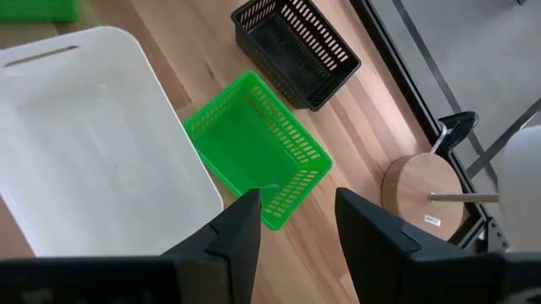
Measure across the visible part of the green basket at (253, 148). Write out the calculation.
True span ~ 15.4 cm
Edge pixels: (213, 99), (303, 200)
Span in the image = sqrt((303 - 213)**2 + (200 - 99)**2) = 135 px
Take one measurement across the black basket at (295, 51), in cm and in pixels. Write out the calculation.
True span ~ 11.7 cm
Edge pixels: (262, 73), (325, 18)
Span in the image = sqrt((325 - 262)**2 + (73 - 18)**2) = 84 px
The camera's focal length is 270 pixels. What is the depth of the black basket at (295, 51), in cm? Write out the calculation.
Depth = focal length * true span / span in the image = 270 * 11.7 / 84 = 37.6 cm
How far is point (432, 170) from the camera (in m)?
0.43
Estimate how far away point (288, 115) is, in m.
0.33
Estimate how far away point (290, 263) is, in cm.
36.0
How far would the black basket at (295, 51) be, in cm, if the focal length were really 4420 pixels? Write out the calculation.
Depth = focal length * true span / span in the image = 4420 * 11.7 / 84 = 615.6 cm
